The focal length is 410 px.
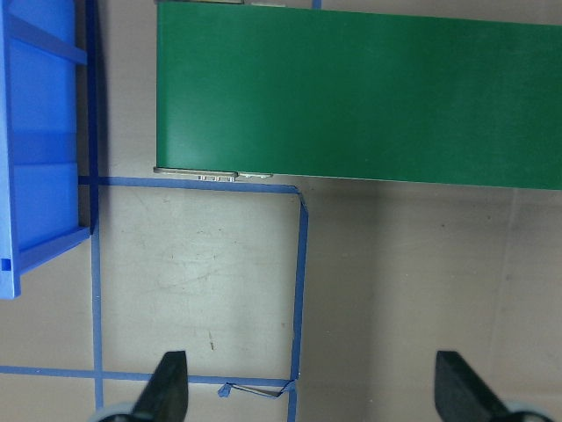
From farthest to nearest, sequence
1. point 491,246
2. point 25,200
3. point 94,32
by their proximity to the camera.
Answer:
point 491,246 → point 94,32 → point 25,200

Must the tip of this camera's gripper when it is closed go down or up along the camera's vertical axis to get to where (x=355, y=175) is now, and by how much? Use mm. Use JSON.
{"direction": "up", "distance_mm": 93}

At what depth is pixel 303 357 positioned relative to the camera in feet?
1.63

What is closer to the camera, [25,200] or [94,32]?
[25,200]

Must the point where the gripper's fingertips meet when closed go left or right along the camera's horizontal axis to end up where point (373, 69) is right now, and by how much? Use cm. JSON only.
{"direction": "right", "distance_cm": 7.1}

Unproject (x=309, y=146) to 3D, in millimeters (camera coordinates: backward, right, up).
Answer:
(-385, 25, 63)

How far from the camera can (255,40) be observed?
1.215 feet

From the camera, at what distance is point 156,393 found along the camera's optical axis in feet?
0.38

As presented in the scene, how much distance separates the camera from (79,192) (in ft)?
1.52

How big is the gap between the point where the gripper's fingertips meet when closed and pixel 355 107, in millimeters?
276

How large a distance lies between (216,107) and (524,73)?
0.947 feet

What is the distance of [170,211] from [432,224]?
0.30m

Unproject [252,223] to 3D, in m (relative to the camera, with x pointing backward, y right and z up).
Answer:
(-0.469, -0.036, -0.013)

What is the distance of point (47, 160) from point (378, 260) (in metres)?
0.37

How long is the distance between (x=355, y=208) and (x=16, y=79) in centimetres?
34.7

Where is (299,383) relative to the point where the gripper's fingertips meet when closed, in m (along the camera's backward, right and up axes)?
(-0.342, 0.008, -0.153)

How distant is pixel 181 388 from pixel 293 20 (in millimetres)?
330

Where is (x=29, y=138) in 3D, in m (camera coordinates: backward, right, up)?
(-0.359, -0.224, 0.066)

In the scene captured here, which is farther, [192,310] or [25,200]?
[192,310]

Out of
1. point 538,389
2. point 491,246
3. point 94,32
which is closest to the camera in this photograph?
point 94,32

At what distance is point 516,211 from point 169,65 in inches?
16.03

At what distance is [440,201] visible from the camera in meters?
0.47

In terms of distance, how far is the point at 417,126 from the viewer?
0.38m

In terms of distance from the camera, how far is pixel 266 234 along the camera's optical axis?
472 mm

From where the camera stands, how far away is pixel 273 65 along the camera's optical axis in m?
0.37

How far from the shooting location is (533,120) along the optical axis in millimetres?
384
